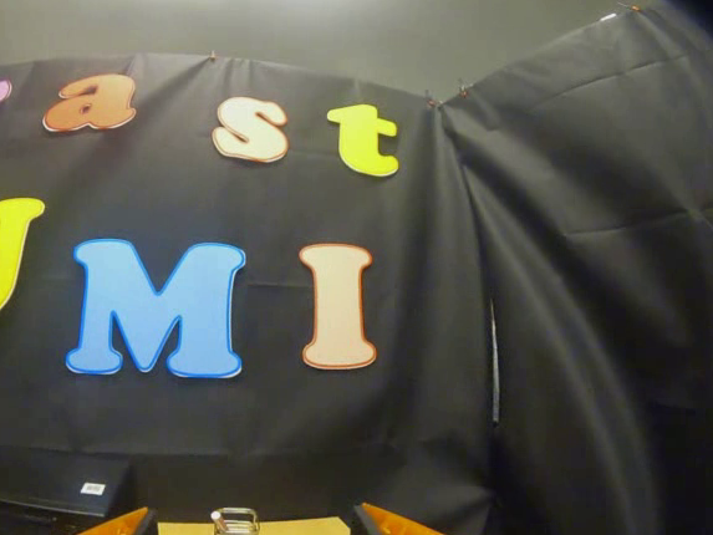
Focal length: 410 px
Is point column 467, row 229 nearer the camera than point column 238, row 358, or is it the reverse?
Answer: Point column 238, row 358
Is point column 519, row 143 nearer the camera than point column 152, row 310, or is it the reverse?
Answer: Point column 152, row 310
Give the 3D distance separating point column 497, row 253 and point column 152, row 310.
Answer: About 84.8 cm
